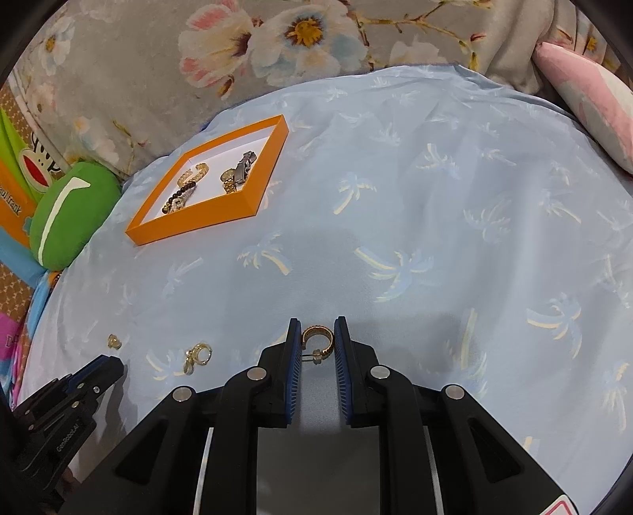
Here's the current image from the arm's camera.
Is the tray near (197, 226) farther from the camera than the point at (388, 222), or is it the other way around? The tray near (197, 226) is further.
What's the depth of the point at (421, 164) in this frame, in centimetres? It's roughly 19.9 centimetres from the lens.
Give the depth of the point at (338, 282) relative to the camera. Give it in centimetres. Approximately 15.1 centimetres.
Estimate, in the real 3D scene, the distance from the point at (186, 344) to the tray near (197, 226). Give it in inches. They're about 5.4 inches apart.
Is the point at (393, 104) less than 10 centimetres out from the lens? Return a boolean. false
